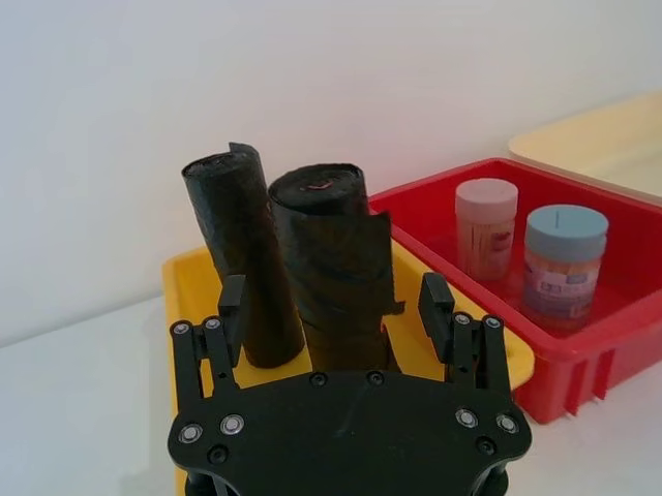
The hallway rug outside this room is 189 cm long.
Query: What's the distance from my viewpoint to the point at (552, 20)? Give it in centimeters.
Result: 48.6 centimeters.
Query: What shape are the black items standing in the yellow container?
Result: Cylindrical rolls
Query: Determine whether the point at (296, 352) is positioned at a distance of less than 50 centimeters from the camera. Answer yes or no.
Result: Yes
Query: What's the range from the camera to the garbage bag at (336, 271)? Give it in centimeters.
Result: Looks like 18.0 centimeters.
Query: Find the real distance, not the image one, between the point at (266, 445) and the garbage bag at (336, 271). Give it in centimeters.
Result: I'd say 9.4 centimeters.
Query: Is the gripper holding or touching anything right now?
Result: Its open fingers are on either side of a black roll, but it's unclear whether they are touching it.
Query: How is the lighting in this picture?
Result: Fairly bright, soft and even
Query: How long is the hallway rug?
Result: The hallway rug is 189 cm long.
